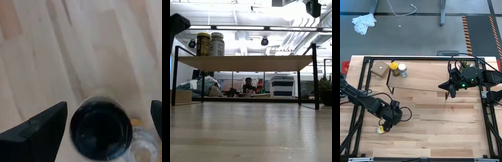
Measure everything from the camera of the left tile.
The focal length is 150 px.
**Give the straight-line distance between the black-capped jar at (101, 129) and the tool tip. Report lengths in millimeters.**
18 millimeters

